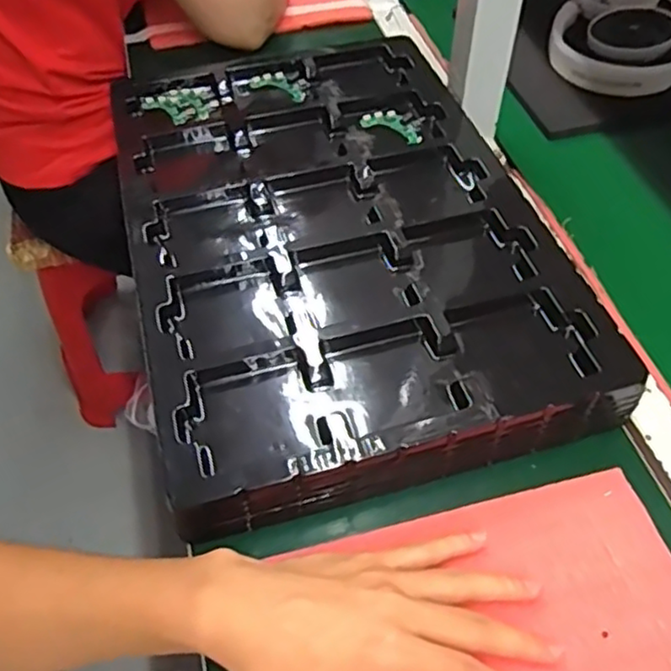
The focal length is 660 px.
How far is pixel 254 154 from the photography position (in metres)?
0.612

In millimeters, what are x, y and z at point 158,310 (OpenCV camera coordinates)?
(-123, -17, 463)

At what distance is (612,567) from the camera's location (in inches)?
15.29

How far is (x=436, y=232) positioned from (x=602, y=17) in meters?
0.401

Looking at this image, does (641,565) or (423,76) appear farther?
(423,76)

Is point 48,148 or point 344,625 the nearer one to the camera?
point 344,625

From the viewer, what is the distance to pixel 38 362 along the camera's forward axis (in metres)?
1.525

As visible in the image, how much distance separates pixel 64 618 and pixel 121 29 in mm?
655

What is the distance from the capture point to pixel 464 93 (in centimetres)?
60.7

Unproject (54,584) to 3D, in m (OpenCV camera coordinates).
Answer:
(-0.157, 0.139, 0.370)

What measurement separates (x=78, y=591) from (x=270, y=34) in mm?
618

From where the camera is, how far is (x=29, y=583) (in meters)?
0.372

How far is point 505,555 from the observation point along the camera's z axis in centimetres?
39.3

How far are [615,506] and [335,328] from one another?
0.685 feet

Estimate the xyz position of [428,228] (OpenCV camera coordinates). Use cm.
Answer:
(7.3, -8.3, 51.8)

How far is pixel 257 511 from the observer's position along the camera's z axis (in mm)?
393

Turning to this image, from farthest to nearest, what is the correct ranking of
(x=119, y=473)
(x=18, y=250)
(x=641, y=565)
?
(x=119, y=473), (x=18, y=250), (x=641, y=565)

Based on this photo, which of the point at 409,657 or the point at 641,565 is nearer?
the point at 409,657

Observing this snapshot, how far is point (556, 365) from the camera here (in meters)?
0.439

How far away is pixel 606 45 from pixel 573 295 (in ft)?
1.312

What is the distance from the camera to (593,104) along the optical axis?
0.675 metres

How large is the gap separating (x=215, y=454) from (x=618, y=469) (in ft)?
0.839

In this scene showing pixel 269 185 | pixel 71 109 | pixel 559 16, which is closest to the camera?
pixel 269 185
